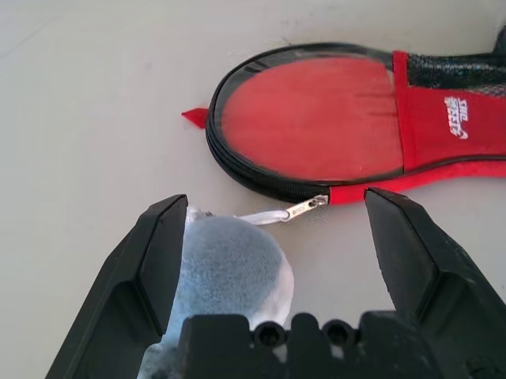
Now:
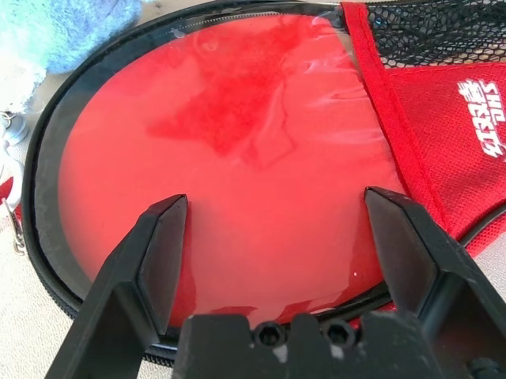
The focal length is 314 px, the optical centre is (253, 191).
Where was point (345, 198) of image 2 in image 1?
[363, 148]
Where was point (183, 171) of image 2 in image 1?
[285, 125]
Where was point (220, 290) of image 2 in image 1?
[291, 170]
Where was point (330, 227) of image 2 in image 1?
[351, 157]
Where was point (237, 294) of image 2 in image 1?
[298, 173]
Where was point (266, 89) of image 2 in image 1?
[336, 98]
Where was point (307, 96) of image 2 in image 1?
[358, 105]
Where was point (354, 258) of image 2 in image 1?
[360, 170]
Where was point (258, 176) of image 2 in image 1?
[321, 133]
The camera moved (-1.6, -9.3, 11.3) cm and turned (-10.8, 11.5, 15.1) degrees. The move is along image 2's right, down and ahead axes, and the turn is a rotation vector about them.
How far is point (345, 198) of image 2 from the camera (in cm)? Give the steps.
Same point in image 1: (363, 148)
Lens distortion: small
With the camera's turn undone = (363, 148) rotated by (10.8, -11.5, -15.1) degrees = (278, 70)
Shift in y = 70 - 198 = -128 px
Pixels from centre = 70 - 191 = -121 px
Depth = (focal length × move down - pixels from centre × move ahead) / shift = (314 × (-9.3) - (-121) × 11.3) / (-128) = (-2920.2 - (-1367.3)) / (-128) = -1552.9 / (-128) = 12.1 cm
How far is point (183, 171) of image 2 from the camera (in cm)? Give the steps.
Same point in image 1: (285, 125)
Lens distortion: small
With the camera's turn undone = (285, 125) rotated by (10.8, -11.5, -15.1) degrees = (195, 62)
Shift in y = 62 - 171 = -109 px
Pixels from centre = 62 - 191 = -129 px
Depth = (focal length × move down - pixels from centre × move ahead) / shift = (314 × (-9.3) - (-129) × 11.3) / (-109) = (-2920.2 - (-1457.7)) / (-109) = -1462.5 / (-109) = 13.4 cm
